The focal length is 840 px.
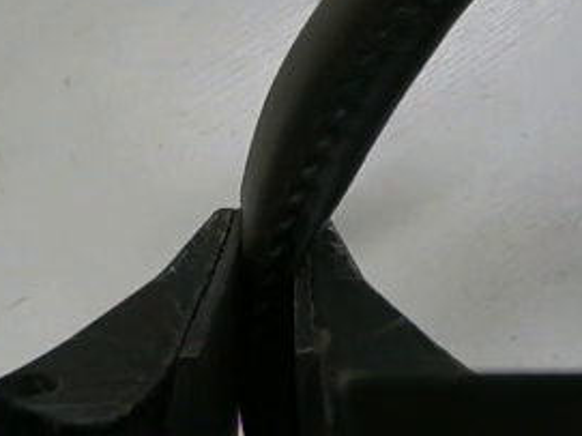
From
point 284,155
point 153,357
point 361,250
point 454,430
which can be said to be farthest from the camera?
point 361,250

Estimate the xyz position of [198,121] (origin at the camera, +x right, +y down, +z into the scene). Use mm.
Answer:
(-41, -44, 377)

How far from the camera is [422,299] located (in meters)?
0.38

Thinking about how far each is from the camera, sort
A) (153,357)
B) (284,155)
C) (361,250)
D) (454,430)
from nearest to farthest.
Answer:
(454,430) → (153,357) → (284,155) → (361,250)

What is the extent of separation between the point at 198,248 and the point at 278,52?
267mm

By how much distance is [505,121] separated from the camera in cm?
37.8

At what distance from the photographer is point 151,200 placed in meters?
0.38

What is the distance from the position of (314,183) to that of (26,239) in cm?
29.1

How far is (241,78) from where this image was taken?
14.85 inches

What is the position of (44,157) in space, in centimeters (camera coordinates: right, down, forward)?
(-11.0, -2.7, 37.6)

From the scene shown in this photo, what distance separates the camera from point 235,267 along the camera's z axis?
11.4 cm

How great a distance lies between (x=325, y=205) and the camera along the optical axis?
0.11m

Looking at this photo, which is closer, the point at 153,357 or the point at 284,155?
the point at 153,357

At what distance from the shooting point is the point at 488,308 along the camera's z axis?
0.38 m

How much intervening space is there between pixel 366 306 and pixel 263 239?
0.84 inches

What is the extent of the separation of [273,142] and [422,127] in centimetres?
27.2

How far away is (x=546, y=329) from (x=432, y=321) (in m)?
0.05

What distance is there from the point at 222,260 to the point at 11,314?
0.941 ft

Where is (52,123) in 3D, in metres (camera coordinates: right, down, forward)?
(-0.106, -0.043, 0.376)

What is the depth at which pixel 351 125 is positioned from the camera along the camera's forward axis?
0.359 feet

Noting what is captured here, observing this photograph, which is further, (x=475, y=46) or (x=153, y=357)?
(x=475, y=46)

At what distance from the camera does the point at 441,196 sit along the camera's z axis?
14.87 inches

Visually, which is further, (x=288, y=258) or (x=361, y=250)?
(x=361, y=250)
